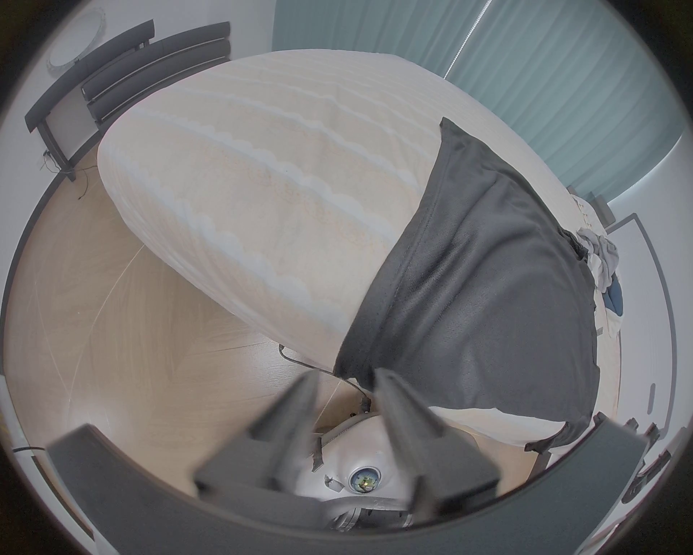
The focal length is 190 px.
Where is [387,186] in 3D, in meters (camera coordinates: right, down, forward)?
(0.037, -0.081, 0.155)

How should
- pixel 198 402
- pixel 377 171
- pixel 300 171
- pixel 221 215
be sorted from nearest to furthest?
1. pixel 221 215
2. pixel 300 171
3. pixel 377 171
4. pixel 198 402

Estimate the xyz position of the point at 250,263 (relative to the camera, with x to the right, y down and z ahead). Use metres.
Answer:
(-0.062, -0.009, 0.114)

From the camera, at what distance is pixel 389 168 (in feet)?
0.543

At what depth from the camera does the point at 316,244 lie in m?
0.121

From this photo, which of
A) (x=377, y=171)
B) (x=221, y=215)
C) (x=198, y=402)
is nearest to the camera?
(x=221, y=215)

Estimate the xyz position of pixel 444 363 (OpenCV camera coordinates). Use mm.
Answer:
(70, 61, 115)

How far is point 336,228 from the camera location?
12.8 centimetres

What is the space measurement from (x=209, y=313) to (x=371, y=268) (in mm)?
524

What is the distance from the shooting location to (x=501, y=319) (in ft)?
0.430

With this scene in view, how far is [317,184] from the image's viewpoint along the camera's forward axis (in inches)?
5.38

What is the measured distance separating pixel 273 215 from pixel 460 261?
0.476 feet

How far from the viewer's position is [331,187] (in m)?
0.139

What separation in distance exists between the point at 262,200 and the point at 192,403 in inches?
22.70

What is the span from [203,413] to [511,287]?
683mm

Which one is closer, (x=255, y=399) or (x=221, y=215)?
(x=221, y=215)

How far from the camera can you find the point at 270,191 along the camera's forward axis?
0.411 ft

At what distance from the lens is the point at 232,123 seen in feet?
0.462

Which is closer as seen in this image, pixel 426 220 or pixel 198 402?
pixel 426 220

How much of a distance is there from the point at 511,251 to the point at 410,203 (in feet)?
0.445

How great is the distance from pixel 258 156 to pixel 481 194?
0.796 feet

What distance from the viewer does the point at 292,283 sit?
114 millimetres
